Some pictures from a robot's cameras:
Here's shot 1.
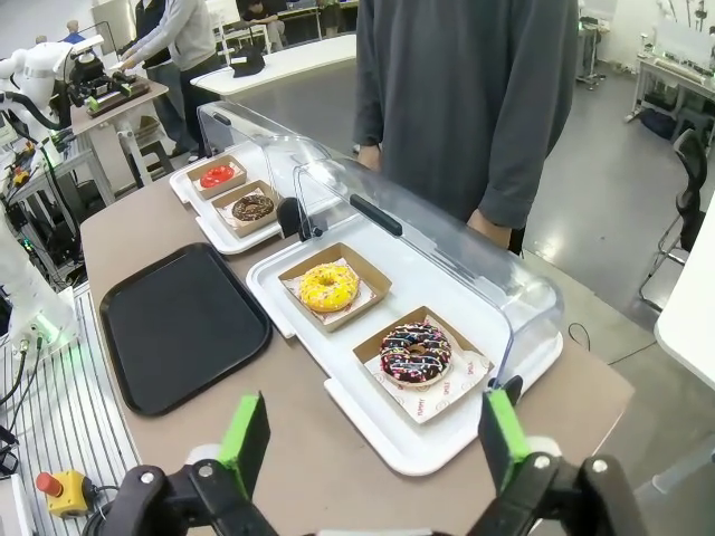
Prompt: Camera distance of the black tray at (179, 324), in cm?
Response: Looks like 63.8 cm.

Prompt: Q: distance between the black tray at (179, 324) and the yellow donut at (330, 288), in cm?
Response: About 27.1 cm apart.

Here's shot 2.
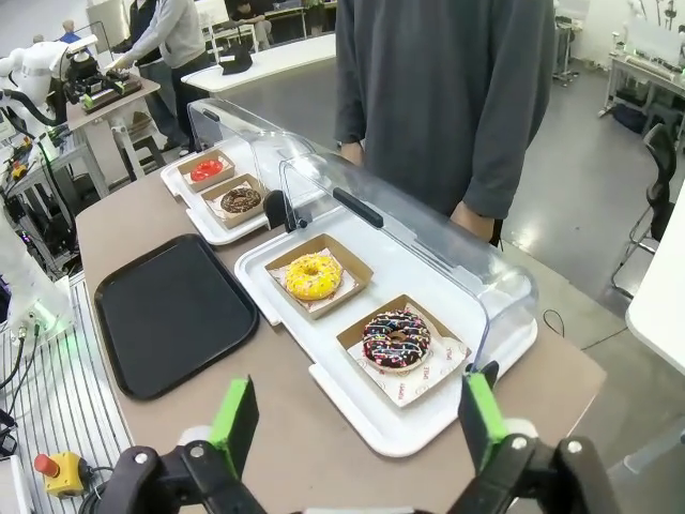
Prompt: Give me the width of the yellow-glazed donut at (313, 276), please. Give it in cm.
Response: Best guess: 8.8 cm.

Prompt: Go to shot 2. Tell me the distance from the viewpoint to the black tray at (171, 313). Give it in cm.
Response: About 63.6 cm from the camera.

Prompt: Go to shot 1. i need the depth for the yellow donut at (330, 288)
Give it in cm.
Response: About 60.9 cm.

